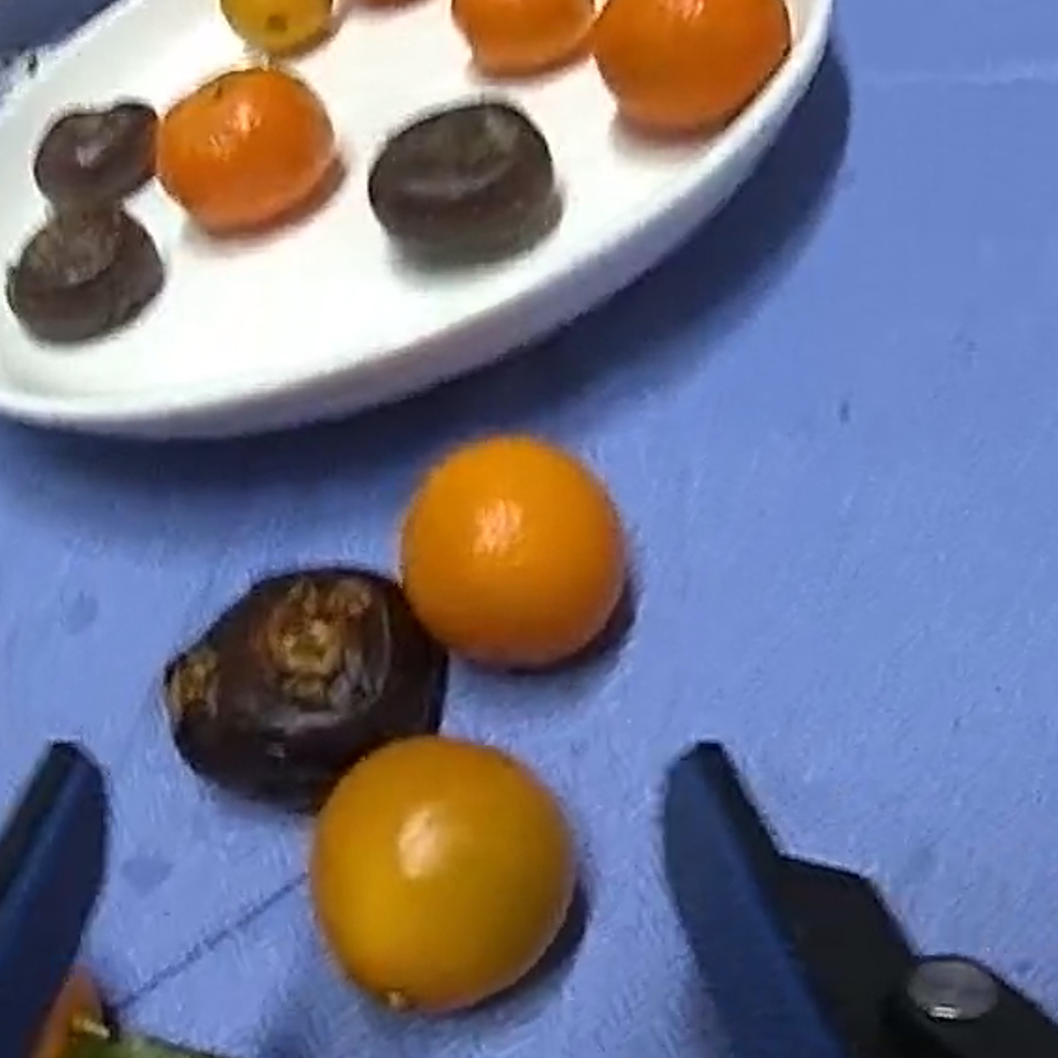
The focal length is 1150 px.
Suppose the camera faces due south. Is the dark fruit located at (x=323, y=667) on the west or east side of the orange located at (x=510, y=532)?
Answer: East.
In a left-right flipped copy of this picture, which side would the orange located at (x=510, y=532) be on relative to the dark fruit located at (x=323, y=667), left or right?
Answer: Left.
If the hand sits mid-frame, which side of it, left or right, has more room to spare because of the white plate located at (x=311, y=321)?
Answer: Right.
